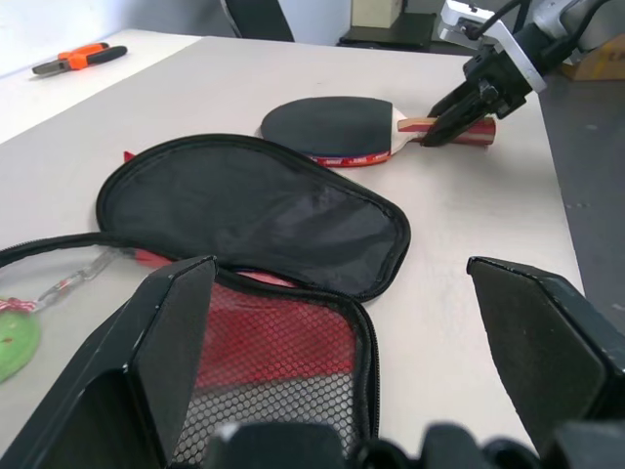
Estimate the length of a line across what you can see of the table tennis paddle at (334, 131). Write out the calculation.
Actual size ≈ 18.3 cm
Opposite edges: (261, 131), (426, 131)
Size in the image = 426 - 261 = 165 px
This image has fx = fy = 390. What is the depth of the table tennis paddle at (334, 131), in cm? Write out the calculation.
Depth = focal length * actual size / size in the image = 390 * 18.3 / 165 = 43.3 cm
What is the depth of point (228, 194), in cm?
34.2
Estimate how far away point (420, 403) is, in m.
0.207
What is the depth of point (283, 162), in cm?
38.3
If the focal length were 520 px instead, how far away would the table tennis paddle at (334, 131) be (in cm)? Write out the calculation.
Depth = focal length * actual size / size in the image = 520 * 18.3 / 165 = 57.7 cm
